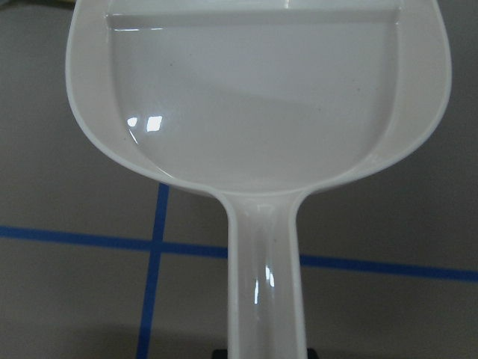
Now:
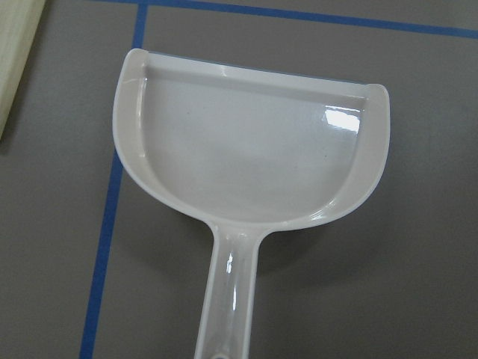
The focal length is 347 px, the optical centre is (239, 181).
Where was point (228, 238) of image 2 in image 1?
moved
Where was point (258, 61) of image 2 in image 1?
out of view
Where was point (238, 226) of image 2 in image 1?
moved
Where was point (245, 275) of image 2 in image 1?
moved
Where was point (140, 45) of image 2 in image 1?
out of view
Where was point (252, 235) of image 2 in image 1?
moved
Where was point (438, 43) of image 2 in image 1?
out of view
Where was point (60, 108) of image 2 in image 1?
out of view
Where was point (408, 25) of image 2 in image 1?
out of view
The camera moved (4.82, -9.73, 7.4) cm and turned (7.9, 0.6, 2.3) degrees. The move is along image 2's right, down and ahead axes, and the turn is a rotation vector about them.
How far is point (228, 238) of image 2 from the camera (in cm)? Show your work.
In image 1: it moved, so can't triangulate
Depth ~ 23.8 cm
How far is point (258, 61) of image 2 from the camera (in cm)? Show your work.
In image 1: out of view, so can't triangulate
Depth ~ 33.6 cm
